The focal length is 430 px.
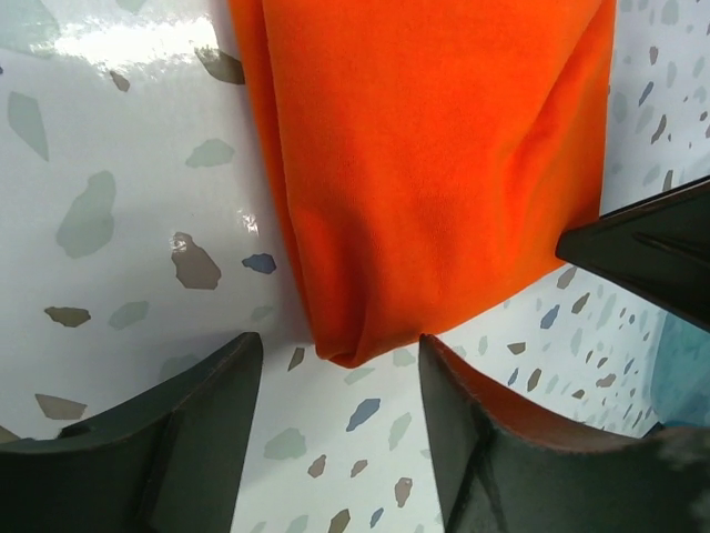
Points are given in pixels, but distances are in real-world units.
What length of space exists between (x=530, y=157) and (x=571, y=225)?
0.066m

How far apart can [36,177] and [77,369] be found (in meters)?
0.054

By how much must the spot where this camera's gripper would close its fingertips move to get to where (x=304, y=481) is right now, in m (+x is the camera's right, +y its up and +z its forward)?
(-0.017, -0.067, 0.037)

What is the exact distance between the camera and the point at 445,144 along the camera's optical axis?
0.431 feet

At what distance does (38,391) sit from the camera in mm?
119

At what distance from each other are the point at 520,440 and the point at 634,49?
0.250m

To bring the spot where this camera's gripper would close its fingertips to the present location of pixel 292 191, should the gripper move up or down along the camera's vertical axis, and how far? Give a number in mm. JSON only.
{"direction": "up", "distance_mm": 47}

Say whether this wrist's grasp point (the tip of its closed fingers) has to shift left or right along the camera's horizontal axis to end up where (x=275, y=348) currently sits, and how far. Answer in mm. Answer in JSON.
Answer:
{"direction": "left", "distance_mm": 23}

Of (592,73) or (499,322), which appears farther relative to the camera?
(499,322)

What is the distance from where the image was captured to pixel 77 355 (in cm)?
12.1

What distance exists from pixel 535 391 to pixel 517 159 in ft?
0.573

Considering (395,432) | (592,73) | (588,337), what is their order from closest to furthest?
(592,73), (395,432), (588,337)

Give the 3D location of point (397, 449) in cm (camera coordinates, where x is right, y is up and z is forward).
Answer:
(1.8, -8.9, 21.5)

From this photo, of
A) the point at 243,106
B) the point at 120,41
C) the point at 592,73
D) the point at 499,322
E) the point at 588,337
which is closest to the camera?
the point at 120,41

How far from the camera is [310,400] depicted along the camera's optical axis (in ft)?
0.571

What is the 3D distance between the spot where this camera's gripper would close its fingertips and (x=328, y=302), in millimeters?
17

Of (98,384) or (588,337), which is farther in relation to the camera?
(588,337)

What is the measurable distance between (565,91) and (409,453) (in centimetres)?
18.1

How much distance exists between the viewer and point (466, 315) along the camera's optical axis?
0.165 m

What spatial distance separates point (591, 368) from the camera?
314 mm

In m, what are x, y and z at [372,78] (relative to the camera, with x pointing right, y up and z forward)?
(0.003, 0.052, 0.116)

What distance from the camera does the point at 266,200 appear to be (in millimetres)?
139

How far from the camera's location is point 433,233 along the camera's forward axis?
0.443ft

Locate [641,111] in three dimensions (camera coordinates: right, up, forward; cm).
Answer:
(16.3, 9.2, 25.0)

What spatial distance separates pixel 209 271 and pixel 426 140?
78mm

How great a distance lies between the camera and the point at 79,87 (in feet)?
0.342

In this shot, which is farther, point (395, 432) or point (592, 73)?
point (395, 432)
